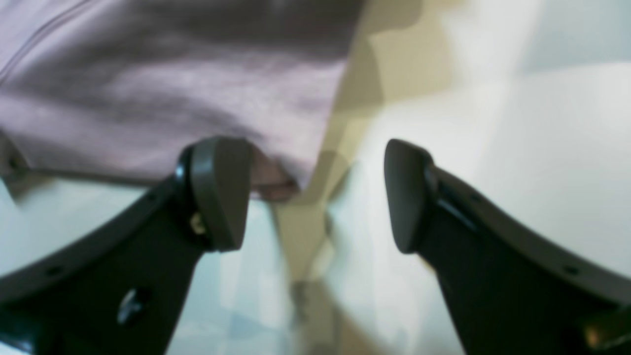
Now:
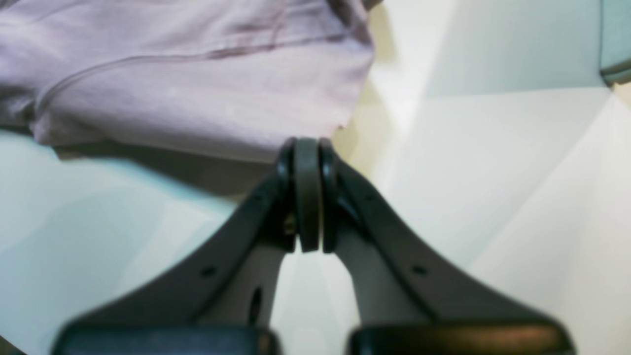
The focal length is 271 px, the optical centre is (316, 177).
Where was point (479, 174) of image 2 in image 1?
[612, 211]
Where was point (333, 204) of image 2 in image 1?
on the gripper
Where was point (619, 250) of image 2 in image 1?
out of view
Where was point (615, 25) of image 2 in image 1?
out of view
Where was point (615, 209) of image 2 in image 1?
out of view
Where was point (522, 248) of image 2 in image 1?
out of view
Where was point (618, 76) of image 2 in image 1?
out of view
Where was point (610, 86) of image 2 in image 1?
out of view
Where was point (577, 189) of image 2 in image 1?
out of view
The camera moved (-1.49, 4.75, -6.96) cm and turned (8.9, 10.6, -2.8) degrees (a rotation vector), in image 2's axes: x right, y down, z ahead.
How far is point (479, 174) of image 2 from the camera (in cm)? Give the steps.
Match in image 1: (612, 211)
Lens distortion: too large to triangulate
Depth ≈ 22.0 cm
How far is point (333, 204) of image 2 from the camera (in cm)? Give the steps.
Match in image 1: it moves with the camera, so can't triangulate
Depth ≈ 9.2 cm
